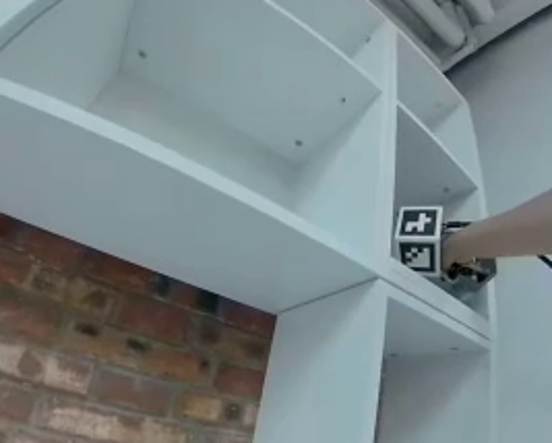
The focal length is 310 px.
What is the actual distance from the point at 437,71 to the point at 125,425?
0.986m

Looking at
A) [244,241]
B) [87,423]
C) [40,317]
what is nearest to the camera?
[244,241]

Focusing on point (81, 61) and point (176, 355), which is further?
point (176, 355)

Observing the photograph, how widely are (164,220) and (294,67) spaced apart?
336mm

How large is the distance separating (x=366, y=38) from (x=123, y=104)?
1.809ft

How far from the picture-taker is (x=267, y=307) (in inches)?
19.08

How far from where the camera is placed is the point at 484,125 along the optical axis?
1.114m

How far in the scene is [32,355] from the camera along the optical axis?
0.375 metres

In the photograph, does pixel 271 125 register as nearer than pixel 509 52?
Yes

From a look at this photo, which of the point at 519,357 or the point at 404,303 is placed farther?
the point at 519,357

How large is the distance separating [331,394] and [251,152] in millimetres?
481

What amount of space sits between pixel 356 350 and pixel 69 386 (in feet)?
1.360

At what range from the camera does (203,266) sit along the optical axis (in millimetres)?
404

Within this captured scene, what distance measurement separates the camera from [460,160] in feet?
2.230

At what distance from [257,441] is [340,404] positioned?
182 mm

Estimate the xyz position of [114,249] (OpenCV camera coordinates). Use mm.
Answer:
(-222, 30, 416)

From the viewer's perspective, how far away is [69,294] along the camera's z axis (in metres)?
0.438

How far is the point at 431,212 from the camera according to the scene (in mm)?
431

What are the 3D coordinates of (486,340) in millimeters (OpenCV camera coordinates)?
(334, 173, 401)

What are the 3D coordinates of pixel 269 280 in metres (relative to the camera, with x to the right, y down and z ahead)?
(-0.009, 0.075, 0.397)

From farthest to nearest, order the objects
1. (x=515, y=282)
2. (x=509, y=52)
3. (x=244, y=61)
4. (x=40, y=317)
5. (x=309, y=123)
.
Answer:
(x=509, y=52)
(x=515, y=282)
(x=309, y=123)
(x=244, y=61)
(x=40, y=317)

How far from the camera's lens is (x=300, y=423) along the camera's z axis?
313mm

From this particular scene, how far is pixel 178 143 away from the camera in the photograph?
565mm
